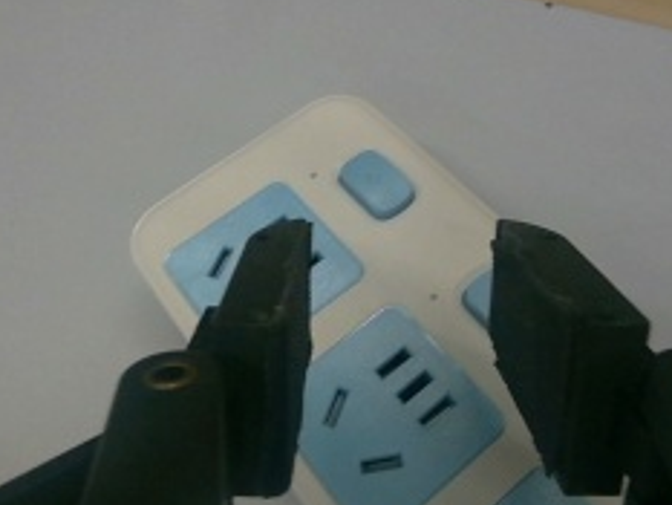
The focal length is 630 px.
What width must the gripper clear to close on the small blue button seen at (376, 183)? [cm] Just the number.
1.2
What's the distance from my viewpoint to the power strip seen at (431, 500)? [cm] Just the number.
11.2
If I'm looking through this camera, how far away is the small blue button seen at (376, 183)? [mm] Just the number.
147
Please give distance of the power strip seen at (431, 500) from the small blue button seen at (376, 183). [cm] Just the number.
7.0
